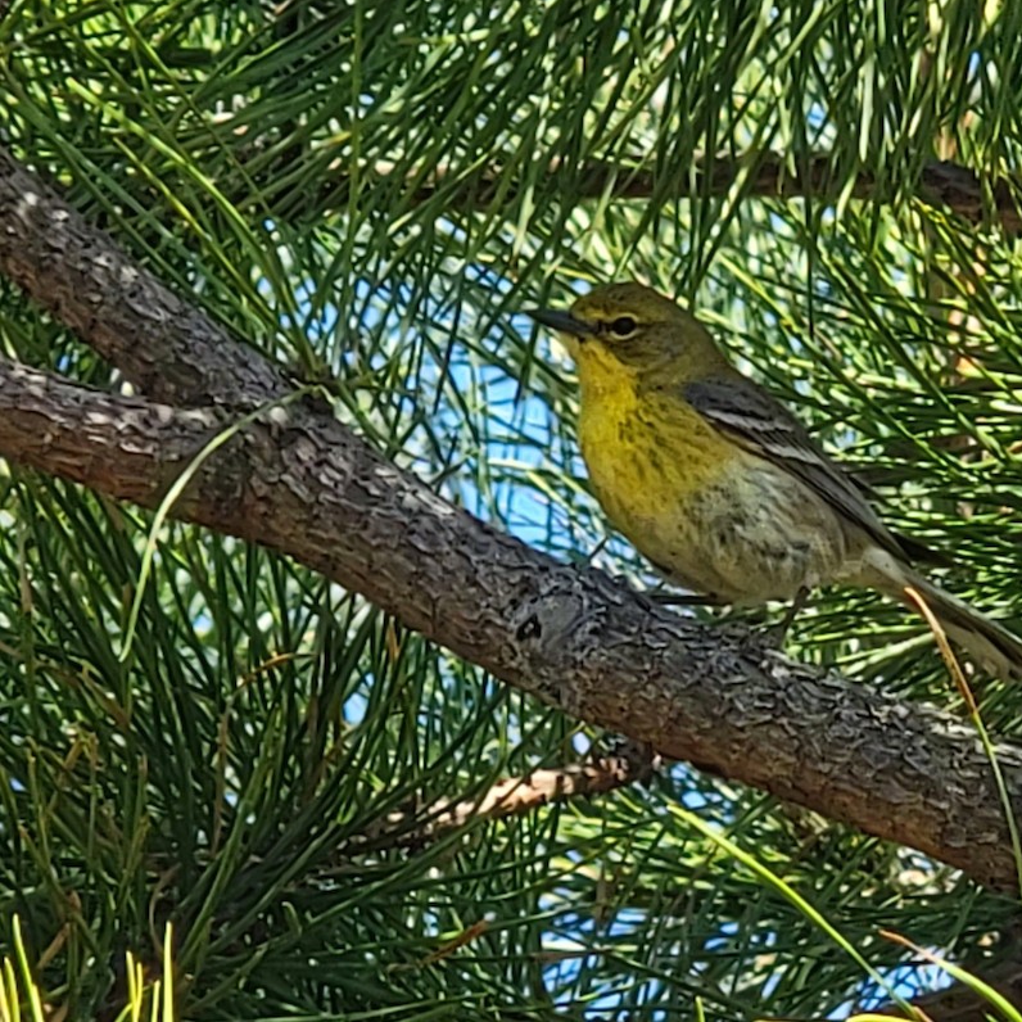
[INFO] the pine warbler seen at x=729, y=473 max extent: 134 mm
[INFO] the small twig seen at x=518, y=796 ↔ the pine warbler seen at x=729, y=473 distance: 147 mm
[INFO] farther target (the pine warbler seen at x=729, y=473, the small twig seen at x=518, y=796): The pine warbler
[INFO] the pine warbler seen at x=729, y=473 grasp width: 44 mm
